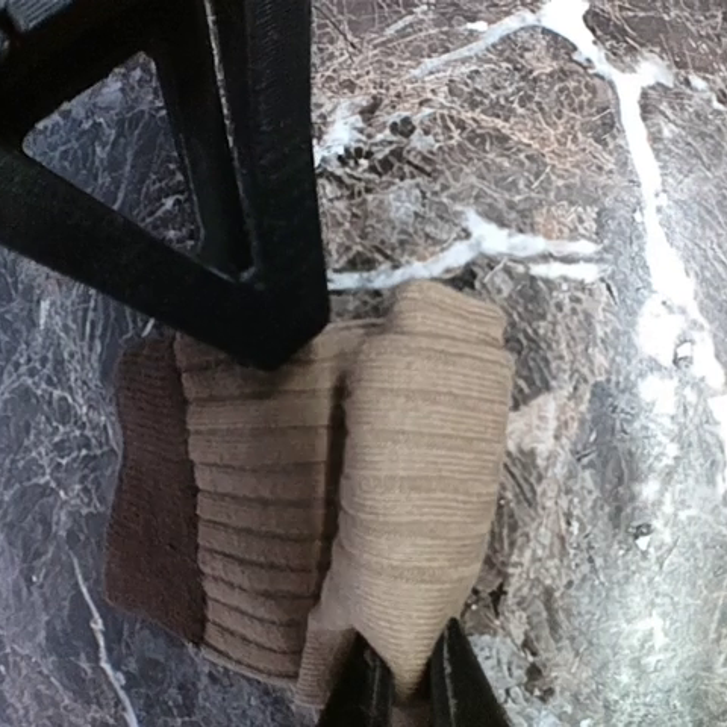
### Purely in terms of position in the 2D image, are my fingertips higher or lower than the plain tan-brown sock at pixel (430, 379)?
lower

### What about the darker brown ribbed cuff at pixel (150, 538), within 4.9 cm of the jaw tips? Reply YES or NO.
NO

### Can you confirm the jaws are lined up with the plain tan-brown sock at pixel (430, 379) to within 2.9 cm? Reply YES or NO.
NO

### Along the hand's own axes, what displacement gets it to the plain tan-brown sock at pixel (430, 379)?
0.3 cm to the right, 5.0 cm up, 1.0 cm forward

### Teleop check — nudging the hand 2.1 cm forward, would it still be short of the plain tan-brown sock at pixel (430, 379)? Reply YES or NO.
NO

